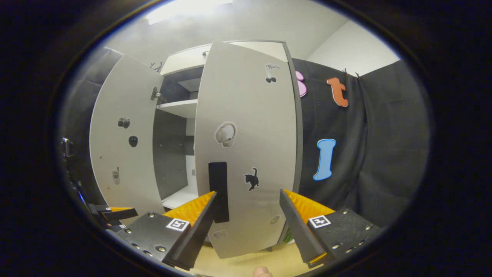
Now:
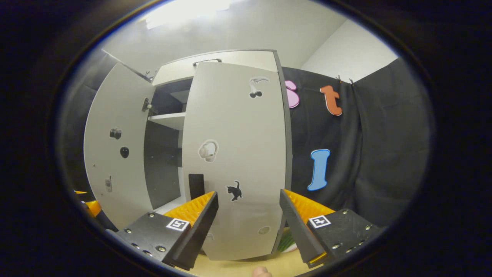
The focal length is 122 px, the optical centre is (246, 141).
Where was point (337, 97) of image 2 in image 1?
[343, 89]
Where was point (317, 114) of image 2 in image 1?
[324, 104]
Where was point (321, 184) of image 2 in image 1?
[326, 174]
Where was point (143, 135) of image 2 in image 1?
[152, 124]
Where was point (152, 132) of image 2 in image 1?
[161, 120]
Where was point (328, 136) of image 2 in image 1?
[334, 127]
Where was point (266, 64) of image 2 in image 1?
[276, 54]
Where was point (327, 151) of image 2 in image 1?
[333, 141]
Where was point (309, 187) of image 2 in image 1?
[314, 177]
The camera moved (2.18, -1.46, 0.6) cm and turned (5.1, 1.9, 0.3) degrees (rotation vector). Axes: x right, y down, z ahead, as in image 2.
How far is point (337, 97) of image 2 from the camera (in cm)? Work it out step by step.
In image 1: (343, 89)
Lens distortion: too large to triangulate
Depth ≈ 66.0 cm
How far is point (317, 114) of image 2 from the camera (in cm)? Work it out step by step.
In image 1: (324, 104)
Lens distortion: too large to triangulate
Depth ≈ 67.3 cm
